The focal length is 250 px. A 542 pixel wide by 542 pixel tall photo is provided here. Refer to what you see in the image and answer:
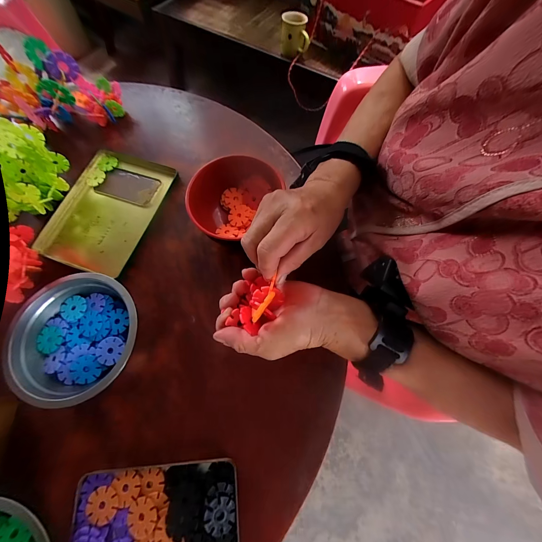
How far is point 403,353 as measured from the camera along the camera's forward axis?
0.22 m

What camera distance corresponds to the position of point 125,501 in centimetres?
26.0

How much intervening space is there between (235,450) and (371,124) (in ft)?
1.29

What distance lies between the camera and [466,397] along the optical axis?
0.666 ft

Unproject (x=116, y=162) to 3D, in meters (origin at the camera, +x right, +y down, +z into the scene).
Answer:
(-0.254, -0.178, 0.407)

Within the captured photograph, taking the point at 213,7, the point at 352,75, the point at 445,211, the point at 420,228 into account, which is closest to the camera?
the point at 445,211

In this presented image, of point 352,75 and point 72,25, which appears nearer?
point 352,75

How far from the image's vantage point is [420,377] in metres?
0.21

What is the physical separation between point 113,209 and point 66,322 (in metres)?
0.17

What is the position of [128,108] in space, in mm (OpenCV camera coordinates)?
(-250, -286, 437)

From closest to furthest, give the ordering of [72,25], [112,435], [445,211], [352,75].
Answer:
[445,211]
[112,435]
[352,75]
[72,25]

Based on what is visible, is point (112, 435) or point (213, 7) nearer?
point (112, 435)

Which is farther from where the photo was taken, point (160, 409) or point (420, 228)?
point (160, 409)

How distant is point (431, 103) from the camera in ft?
0.64

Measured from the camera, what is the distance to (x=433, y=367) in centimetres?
21.1

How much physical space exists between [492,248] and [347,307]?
11.2 centimetres

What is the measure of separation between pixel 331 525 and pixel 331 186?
0.88 metres

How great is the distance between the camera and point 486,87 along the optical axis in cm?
15.5

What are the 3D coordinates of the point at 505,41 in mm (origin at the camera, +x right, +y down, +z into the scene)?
(138, -135, 146)

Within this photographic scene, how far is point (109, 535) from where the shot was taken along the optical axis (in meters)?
0.26

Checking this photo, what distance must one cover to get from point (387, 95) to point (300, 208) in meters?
0.19

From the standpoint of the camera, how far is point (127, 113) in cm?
43.6
